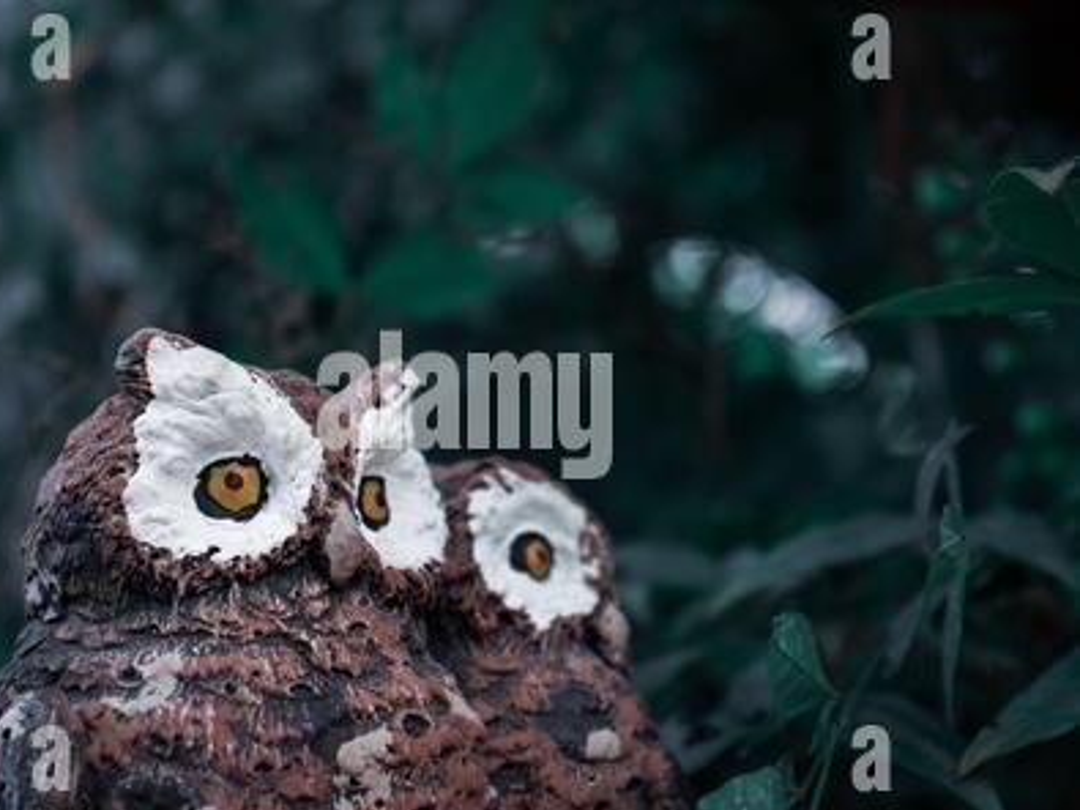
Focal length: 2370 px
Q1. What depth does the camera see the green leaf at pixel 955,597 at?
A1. 760 millimetres

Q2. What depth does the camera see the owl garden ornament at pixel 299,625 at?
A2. 747 millimetres

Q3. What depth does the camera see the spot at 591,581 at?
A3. 870 millimetres

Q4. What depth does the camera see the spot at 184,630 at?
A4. 732 millimetres

